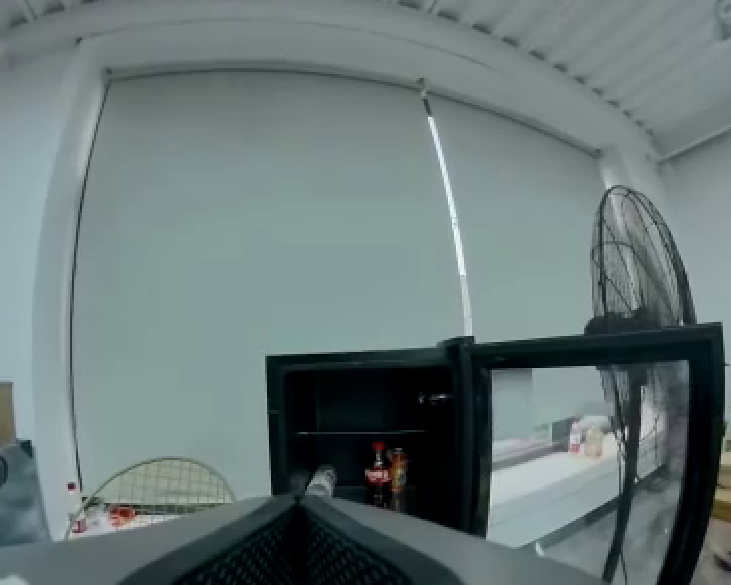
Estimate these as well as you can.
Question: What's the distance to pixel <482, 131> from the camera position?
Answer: 1.82 m

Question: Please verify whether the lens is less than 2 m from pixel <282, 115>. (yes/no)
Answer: yes

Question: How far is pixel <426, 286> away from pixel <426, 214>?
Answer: 0.36 m

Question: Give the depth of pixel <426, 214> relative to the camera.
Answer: 1.50 m

